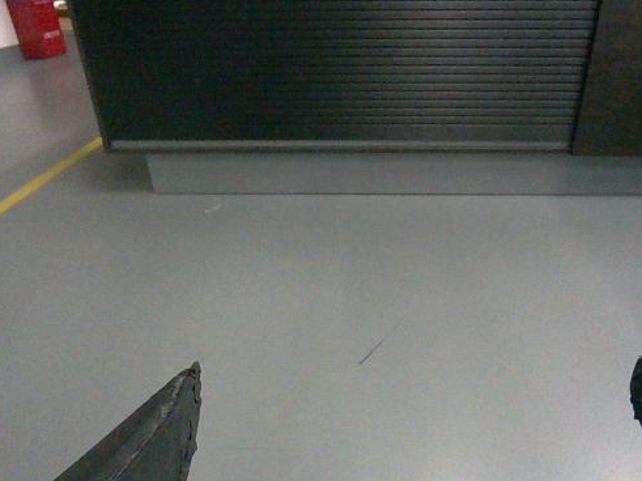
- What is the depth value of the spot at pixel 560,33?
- The spot at pixel 560,33 sits about 1.30 metres away.
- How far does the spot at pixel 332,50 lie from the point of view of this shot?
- Approximately 1.39 metres.
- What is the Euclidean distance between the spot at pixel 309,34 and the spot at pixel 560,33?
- My estimate is 0.64 metres.
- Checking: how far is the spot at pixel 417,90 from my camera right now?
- About 1.44 metres from the camera.
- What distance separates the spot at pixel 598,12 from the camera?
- Roughly 1.24 metres from the viewpoint.
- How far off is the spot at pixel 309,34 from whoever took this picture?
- Its depth is about 1.38 metres.
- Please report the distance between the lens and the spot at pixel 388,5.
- About 1.34 metres from the camera.
